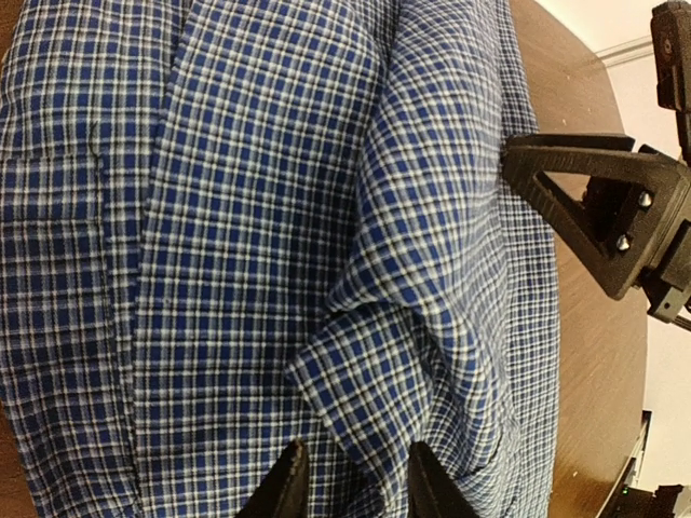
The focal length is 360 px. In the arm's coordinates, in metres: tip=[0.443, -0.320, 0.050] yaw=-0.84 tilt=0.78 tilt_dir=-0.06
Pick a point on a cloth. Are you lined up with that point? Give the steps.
Cloth: at (270, 245)
Going straight down, the gripper lands at: (358, 458)
Error right in the picture ≈ -0.015 m
Error up in the picture ≈ 0.062 m
Picture right, in the arm's axes = (cos(yaw), sin(yaw)) = (cos(-0.84), sin(-0.84)) = (0.667, -0.745)
Picture up, in the arm's axes = (-sin(yaw), cos(yaw)) = (0.745, 0.667)
Move = error right * picture right + error up * picture up = -0.015 * (0.667, -0.745) + 0.062 * (0.745, 0.667) = (0.036, 0.053) m
Target = tip + move = (0.443, -0.320) + (0.036, 0.053) = (0.479, -0.267) m
Length of the move = sqrt(0.036^2 + 0.053^2) = 0.064 m
Lined up (within 0.02 m)? 0.064 >= 0.02, so no
